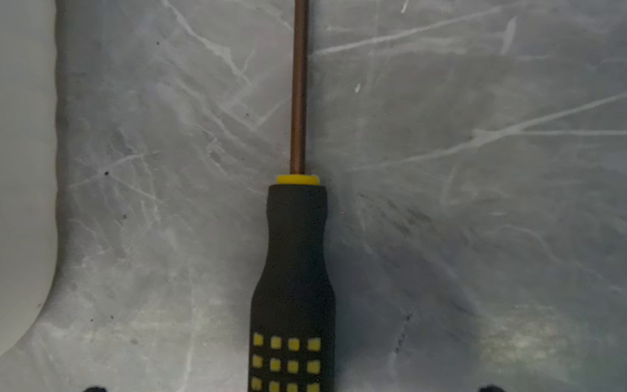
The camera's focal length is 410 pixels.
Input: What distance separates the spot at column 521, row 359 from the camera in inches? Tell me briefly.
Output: Depth: 5.1in.
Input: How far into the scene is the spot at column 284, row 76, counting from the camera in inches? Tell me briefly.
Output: Around 5.5in.
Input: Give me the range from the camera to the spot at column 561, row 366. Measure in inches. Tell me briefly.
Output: About 5.0in from the camera.
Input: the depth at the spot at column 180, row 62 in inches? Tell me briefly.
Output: Around 5.6in.
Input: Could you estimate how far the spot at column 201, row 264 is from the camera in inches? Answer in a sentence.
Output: It's about 5.6in away.
